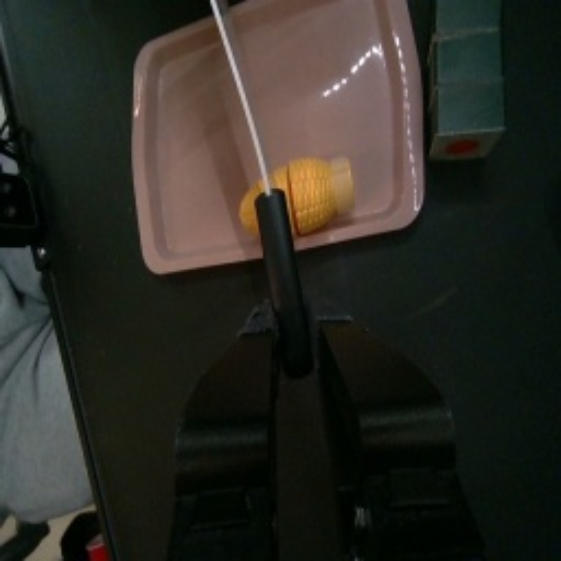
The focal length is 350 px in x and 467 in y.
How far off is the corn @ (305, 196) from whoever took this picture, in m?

0.217 metres.

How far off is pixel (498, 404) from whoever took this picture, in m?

0.214 metres.

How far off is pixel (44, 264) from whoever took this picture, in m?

0.306 metres.

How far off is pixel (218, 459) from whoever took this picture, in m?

0.071 metres.

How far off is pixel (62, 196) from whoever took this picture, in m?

0.311 metres.

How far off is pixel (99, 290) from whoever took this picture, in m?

0.294 metres.

